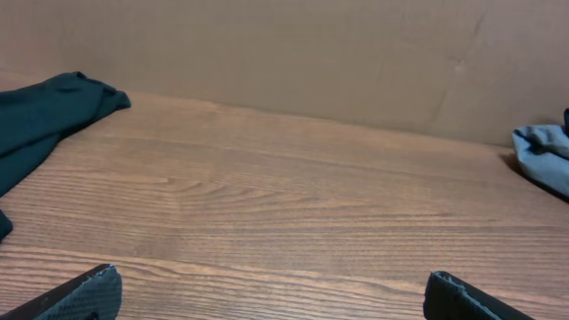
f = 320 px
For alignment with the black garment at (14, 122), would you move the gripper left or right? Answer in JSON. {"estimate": "left"}
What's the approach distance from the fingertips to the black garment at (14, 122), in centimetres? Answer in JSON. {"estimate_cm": 29.3}
